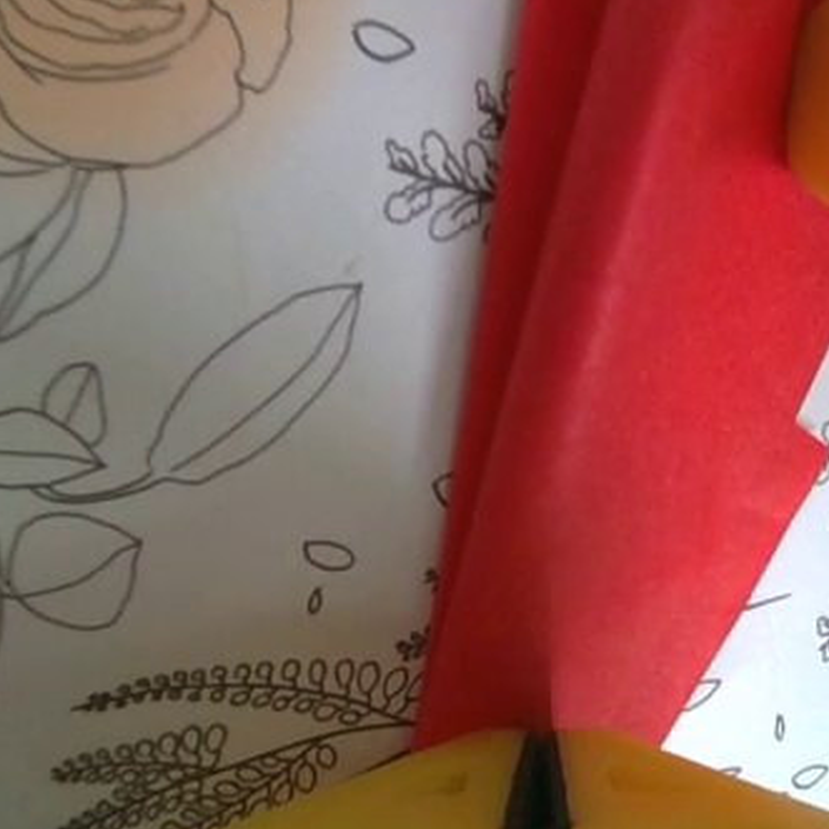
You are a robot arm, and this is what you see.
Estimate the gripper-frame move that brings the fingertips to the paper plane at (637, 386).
right: 0.9 centimeters, then up: 3.5 centimeters, then forward: 1.1 centimeters
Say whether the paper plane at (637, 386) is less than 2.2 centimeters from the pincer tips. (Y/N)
N
